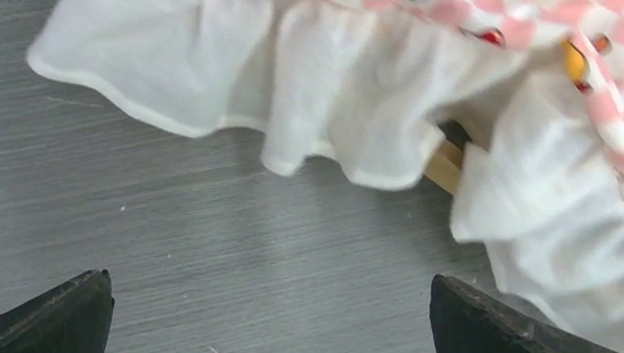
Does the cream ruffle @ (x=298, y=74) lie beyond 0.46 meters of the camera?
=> no
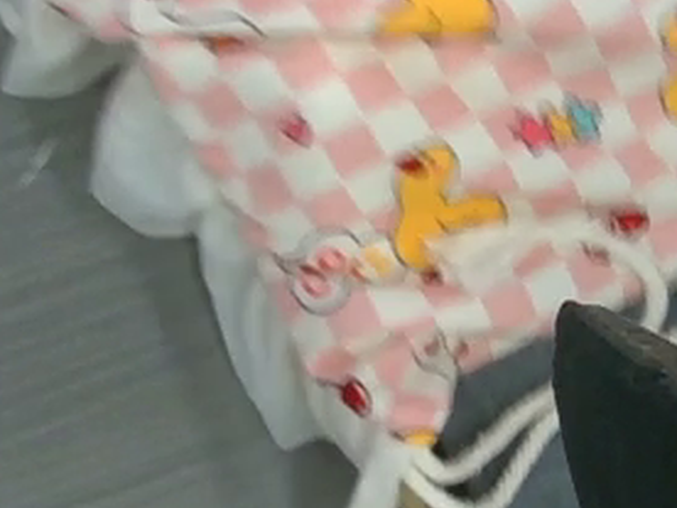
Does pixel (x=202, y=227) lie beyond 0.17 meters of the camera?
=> yes
